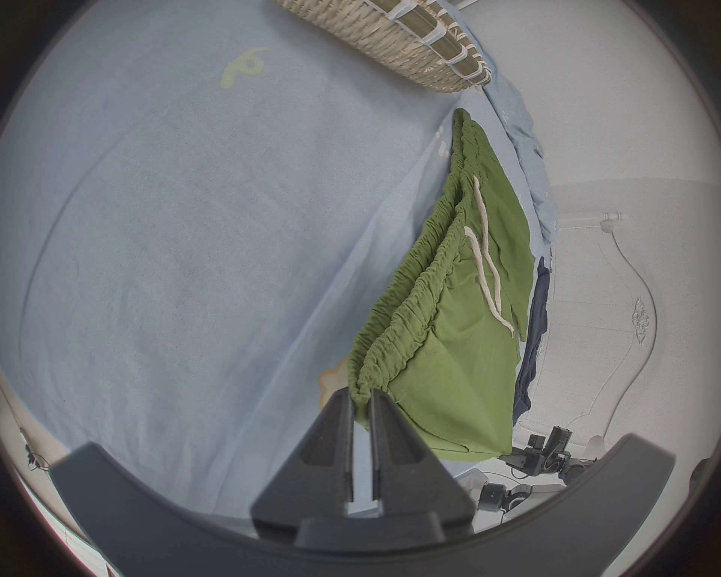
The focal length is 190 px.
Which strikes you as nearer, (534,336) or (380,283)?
(380,283)

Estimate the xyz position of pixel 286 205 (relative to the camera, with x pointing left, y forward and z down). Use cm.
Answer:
(3.9, 9.4, -4.4)

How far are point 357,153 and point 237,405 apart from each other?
0.169 m

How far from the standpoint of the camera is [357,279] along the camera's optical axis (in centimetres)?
12.2

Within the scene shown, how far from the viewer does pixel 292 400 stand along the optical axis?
99 mm

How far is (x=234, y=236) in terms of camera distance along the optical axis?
8.1 cm

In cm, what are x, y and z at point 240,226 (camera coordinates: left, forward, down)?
(5.7, 8.2, -3.0)

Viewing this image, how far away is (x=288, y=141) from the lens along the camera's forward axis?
0.091 metres

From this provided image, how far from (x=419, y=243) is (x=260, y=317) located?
0.365 feet

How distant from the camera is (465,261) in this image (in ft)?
0.553

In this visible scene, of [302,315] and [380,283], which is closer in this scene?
[302,315]

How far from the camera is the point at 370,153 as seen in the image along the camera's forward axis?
12.4cm

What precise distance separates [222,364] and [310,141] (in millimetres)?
133

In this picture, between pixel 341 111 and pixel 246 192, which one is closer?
pixel 246 192

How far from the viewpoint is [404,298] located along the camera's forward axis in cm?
11.8

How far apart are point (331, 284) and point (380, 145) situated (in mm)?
114

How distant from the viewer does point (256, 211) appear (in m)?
0.086

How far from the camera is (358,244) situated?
0.398ft

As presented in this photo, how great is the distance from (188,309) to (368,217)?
0.115 meters

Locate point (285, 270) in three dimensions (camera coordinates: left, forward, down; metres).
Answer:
(0.038, 0.096, -0.009)

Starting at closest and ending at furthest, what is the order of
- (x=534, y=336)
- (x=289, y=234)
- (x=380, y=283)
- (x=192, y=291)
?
(x=192, y=291)
(x=289, y=234)
(x=380, y=283)
(x=534, y=336)

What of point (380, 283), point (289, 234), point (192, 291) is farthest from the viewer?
point (380, 283)

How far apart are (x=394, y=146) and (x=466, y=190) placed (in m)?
0.082
